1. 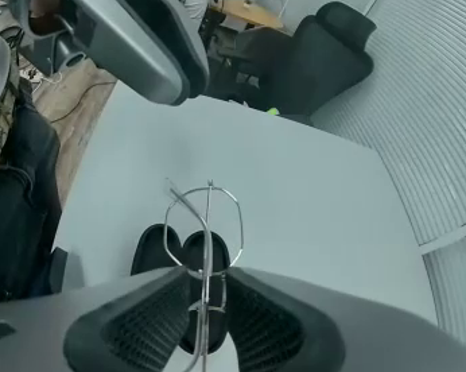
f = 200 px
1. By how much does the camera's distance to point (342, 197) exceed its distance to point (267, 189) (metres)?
Approx. 0.094 meters.
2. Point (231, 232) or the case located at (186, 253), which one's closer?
The case located at (186, 253).
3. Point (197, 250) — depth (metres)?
Approx. 0.289 meters.
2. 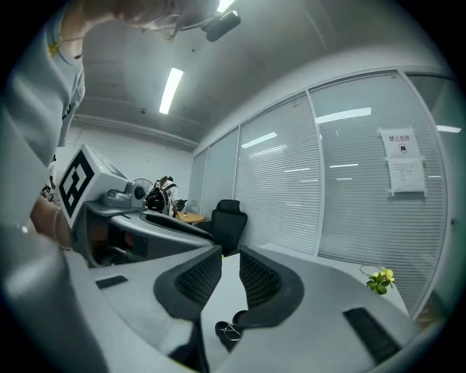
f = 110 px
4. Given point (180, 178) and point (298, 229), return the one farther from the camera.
Point (180, 178).
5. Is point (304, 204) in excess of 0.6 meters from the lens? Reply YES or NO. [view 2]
YES.
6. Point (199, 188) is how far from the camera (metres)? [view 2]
Approx. 2.507 meters.
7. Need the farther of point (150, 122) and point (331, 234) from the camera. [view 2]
Point (150, 122).
